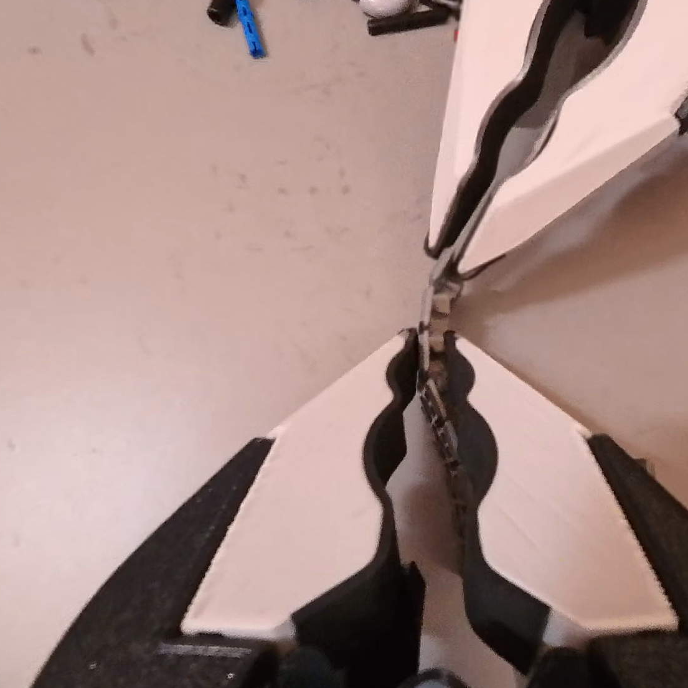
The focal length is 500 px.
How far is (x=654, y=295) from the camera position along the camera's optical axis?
0.17 metres

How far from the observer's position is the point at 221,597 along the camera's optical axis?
6.8 cm

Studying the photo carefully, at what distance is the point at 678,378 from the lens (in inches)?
6.23

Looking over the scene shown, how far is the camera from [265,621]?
0.06 meters

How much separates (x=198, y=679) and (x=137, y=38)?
220mm

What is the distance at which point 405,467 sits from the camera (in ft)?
0.53

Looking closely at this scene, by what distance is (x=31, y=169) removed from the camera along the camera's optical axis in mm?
200

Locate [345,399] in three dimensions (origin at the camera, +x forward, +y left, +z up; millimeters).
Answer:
(106, -2, -12)

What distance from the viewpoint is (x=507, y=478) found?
0.08 meters

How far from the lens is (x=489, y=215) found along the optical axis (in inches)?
5.10

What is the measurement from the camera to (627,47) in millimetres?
108

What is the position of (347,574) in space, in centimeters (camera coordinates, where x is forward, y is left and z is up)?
(6.8, -0.1, -3.2)

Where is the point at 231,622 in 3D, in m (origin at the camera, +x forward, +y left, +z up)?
(0.065, 0.014, -0.036)
